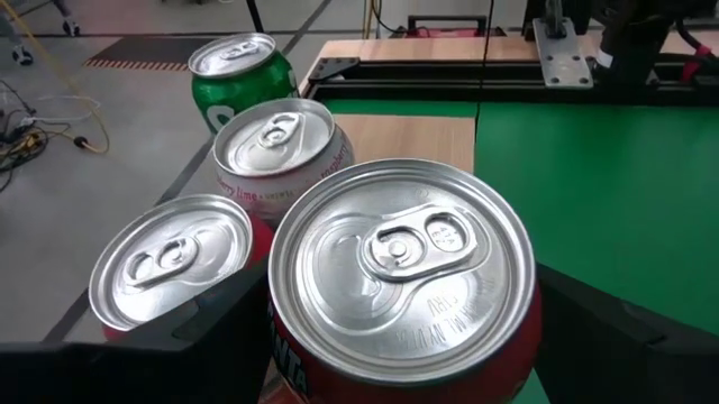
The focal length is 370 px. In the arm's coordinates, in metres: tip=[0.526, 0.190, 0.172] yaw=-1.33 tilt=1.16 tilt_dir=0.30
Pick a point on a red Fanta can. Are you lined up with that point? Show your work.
Red Fanta can: at (404, 269)
Going straight down, the gripper lands at: (396, 268)
Gap right in the picture ~ 0.003 m
Gap up in the picture ~ -0.024 m
Picture right, in the arm's axes = (cos(yaw), sin(yaw)) = (cos(-1.33), sin(-1.33)) = (0.238, -0.971)
Picture up, in the arm's axes = (-sin(yaw), cos(yaw)) = (0.971, 0.238)
Move = gap right * picture right + gap up * picture up = 0.003 * (0.238, -0.971) + (-0.024) * (0.971, 0.238) = (-0.023, -0.009) m
New position = tip + move = (0.526, 0.190) + (-0.023, -0.009) = (0.503, 0.181) m
Length of the move = sqrt((-0.023)**2 + (-0.009)**2) = 0.025 m
Lined up (within 0.02 m)? 0.025 >= 0.02, so no
